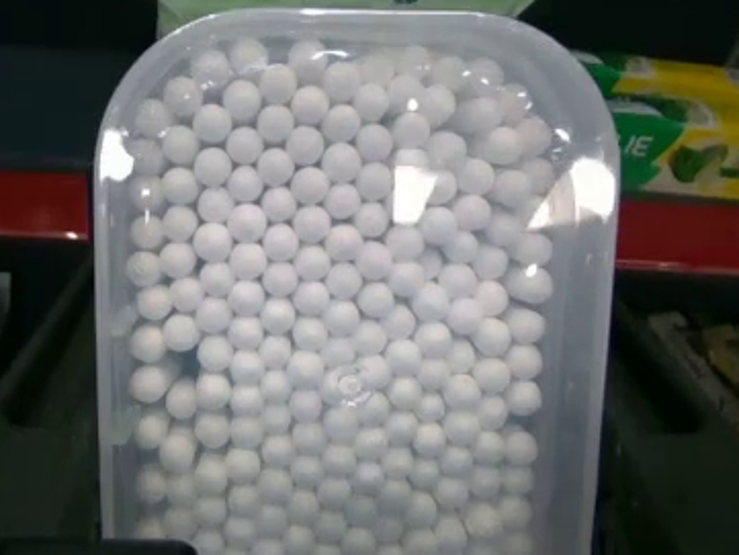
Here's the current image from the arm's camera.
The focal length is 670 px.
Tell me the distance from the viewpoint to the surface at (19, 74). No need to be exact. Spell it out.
Sixteen inches.
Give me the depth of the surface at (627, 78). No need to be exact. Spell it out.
Fifteen inches.
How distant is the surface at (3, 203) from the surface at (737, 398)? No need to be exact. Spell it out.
Thirty-one inches.
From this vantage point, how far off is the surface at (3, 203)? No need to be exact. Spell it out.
Thirteen inches.
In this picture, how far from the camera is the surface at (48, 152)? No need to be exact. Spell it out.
Thirteen inches.
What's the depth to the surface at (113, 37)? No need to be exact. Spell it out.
Eighteen inches.
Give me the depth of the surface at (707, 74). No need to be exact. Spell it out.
Sixteen inches.
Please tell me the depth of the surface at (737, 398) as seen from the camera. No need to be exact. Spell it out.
Thirty-two inches.
